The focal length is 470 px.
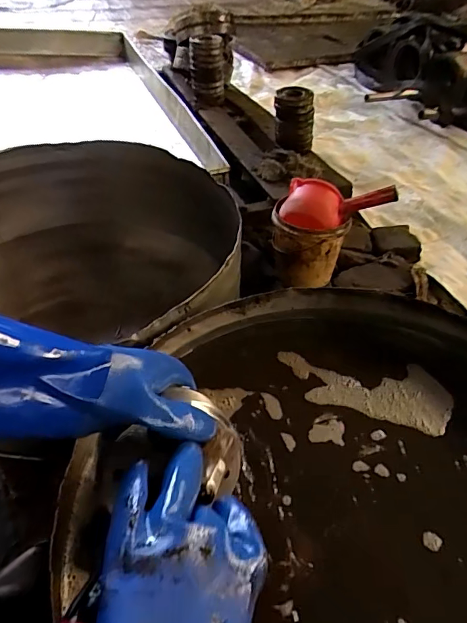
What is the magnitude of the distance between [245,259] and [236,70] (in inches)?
63.10

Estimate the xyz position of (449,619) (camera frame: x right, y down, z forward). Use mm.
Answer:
(182, 259, 395)

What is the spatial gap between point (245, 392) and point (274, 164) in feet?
3.076

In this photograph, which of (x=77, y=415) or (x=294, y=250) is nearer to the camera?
(x=77, y=415)

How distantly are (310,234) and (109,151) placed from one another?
45.6 centimetres

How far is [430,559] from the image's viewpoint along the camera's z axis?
43.0 cm

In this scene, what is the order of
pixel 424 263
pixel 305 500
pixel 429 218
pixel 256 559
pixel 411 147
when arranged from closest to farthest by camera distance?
pixel 256 559 → pixel 305 500 → pixel 424 263 → pixel 429 218 → pixel 411 147

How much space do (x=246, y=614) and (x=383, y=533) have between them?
0.220 metres

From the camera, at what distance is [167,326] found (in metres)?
0.584

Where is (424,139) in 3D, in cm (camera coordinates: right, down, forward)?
(71.9, -64.5, 176.5)

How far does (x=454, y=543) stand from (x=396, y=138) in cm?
164.8

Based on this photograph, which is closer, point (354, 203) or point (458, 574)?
point (458, 574)

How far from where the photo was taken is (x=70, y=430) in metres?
0.379

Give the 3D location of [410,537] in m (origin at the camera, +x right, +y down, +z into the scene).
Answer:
(0.168, 0.214, 0.444)

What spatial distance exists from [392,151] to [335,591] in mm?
1634

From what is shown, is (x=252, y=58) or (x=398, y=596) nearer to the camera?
(x=398, y=596)

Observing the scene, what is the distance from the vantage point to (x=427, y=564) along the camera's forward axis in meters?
0.428

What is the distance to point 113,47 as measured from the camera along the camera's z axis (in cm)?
215.3

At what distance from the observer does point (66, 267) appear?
1.021 meters

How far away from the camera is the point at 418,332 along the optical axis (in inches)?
24.25

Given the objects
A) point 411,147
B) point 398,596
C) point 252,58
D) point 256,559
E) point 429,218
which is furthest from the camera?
point 252,58

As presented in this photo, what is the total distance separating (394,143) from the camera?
1.759 metres

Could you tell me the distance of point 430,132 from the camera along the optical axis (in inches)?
71.05
